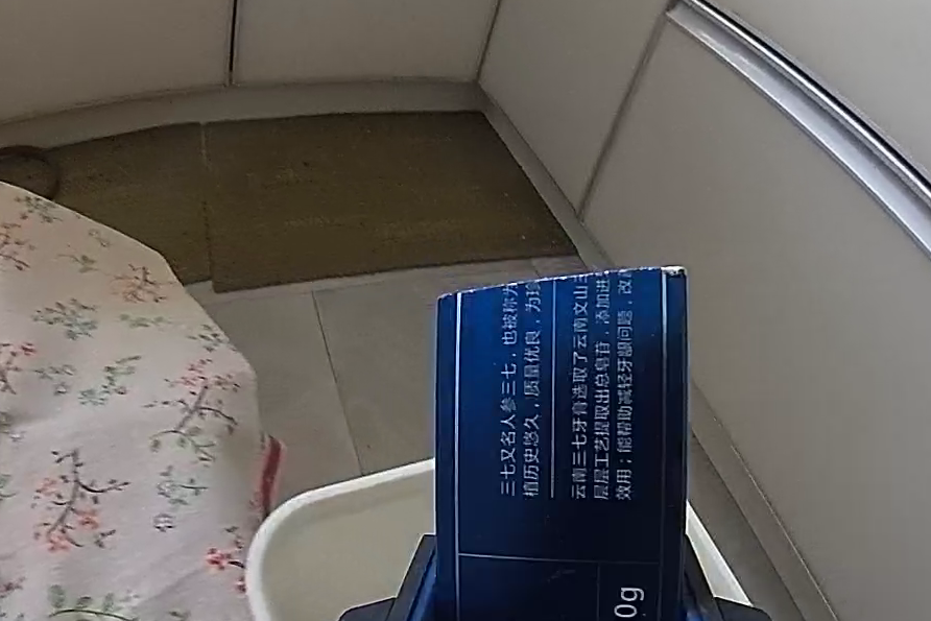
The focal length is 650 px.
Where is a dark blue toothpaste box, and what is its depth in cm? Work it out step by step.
Location: (561, 381)
Edge pixels: (438, 567), (679, 569)
Apparent size = sqrt((679 - 438)^2 + (569 - 567)^2) = 241 px
True size: about 3.9 cm
Distance from the camera = focal length * true size / apparent size = 650 * 3.9 / 241 = 10.5 cm
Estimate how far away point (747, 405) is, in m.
0.596
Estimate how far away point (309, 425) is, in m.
0.601
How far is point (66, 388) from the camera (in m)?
0.280
